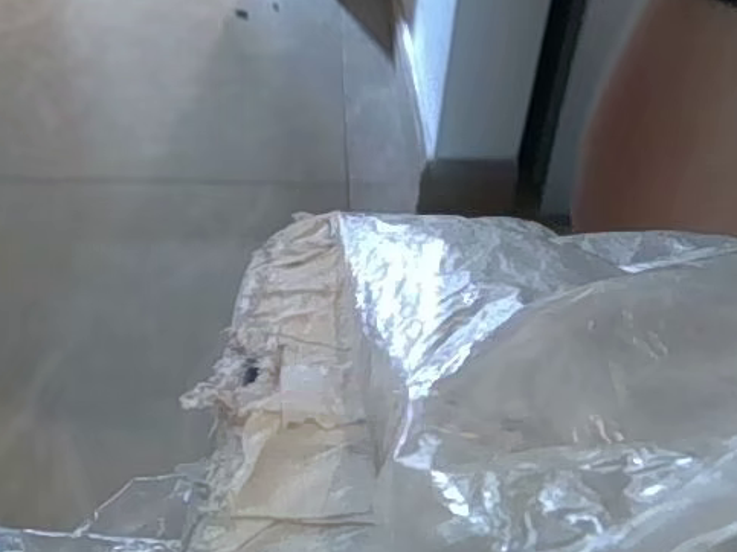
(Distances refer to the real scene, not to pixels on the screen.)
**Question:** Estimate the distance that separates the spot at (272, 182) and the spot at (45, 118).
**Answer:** 33cm

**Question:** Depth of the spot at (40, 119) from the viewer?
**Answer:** 130cm

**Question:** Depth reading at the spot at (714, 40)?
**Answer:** 57cm

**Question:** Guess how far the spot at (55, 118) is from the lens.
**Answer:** 130cm

